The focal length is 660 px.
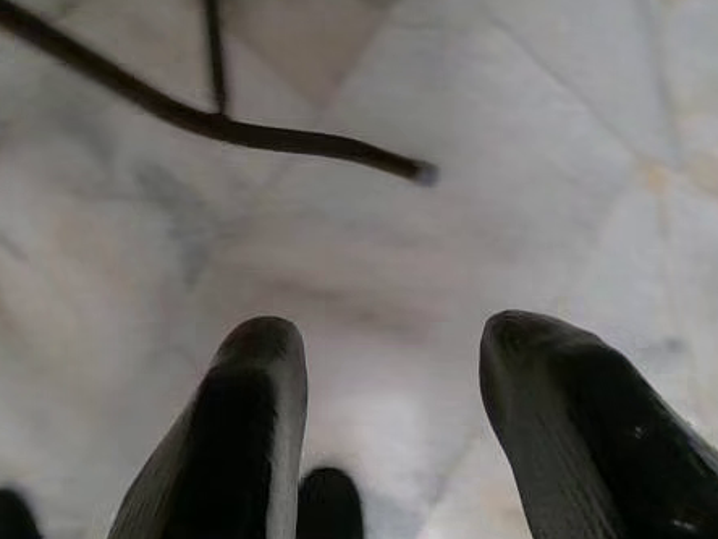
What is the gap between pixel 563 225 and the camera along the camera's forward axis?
28.55 inches

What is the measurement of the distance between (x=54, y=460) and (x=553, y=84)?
27.49 inches

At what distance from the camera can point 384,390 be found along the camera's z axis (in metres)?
0.671

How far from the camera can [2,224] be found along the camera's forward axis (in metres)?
0.720

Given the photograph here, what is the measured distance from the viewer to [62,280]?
27.26 inches

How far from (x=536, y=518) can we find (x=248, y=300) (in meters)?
0.619

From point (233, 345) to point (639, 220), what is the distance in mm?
725

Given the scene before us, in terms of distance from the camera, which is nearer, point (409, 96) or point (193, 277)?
point (193, 277)

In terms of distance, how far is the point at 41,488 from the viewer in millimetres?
633

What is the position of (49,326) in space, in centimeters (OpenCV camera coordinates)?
(-32.8, 6.0, 67.5)

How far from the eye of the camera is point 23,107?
789 millimetres

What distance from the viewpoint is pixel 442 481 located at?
65.3cm

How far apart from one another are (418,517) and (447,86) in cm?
50.0

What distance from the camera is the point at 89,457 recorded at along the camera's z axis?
642mm

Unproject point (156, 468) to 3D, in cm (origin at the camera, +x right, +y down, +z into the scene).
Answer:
(-2.0, 2.0, 6.4)

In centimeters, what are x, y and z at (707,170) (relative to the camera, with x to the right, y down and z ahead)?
(39.0, -11.0, 75.7)

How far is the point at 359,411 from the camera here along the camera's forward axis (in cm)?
66.5

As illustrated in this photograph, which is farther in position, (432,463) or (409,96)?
(409,96)

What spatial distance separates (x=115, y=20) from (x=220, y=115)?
367 millimetres

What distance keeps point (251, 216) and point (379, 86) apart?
0.790 feet
